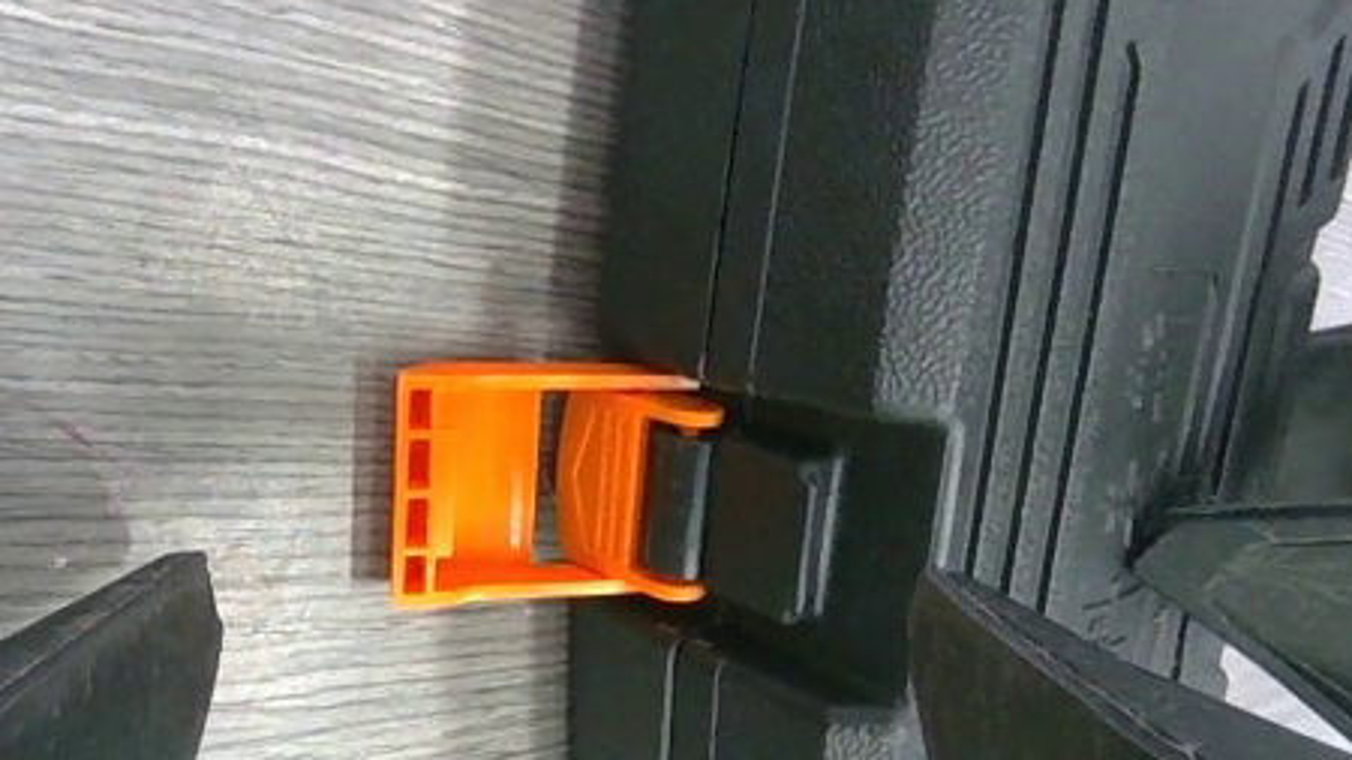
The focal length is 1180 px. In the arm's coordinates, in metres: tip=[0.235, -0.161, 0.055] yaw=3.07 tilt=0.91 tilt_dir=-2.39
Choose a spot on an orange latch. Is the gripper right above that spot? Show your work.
Orange latch: at (467, 416)
Going straight down, the gripper lands at: (403, 516)
Error right in the image ≈ 0.012 m
Error up in the image ≈ 0.013 m
Image right, in the arm's axes = (cos(yaw), sin(yaw)) = (cos(3.07), sin(3.07)) = (-0.997, 0.072)
Image up, in the arm's axes = (-sin(yaw), cos(yaw)) = (-0.072, -0.997)
Move = error right · image right + error up · image up = 0.012 · (-0.997, 0.072) + 0.013 · (-0.072, -0.997) = (-0.013, -0.012) m
Target = tip + move = (0.235, -0.161) + (-0.013, -0.012) = (0.222, -0.173) m
Distance to move = √((-0.013)² + (-0.012)²) = 0.018 m
Lined up (within 0.02 m)? 0.018 < 0.02, so yes
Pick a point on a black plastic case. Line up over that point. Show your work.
Black plastic case: at (1007, 10)
Going straight down, the gripper lands at: (403, 516)
Error right in the image ≈ 0.054 m
Error up in the image ≈ 0.071 m
Image right, in the arm's axes = (cos(yaw), sin(yaw)) = (cos(3.07), sin(3.07)) = (-0.997, 0.072)
Image up, in the arm's axes = (-sin(yaw), cos(yaw)) = (-0.072, -0.997)
Move = error right · image right + error up · image up = 0.054 · (-0.997, 0.072) + 0.071 · (-0.072, -0.997) = (-0.059, -0.067) m
Target = tip + move = (0.235, -0.161) + (-0.059, -0.067) = (0.176, -0.228) m
Distance to move = √((-0.059)² + (-0.067)²) = 0.089 m
Lined up to begin with (within 0.02 m)? 0.089 ≥ 0.02, so no
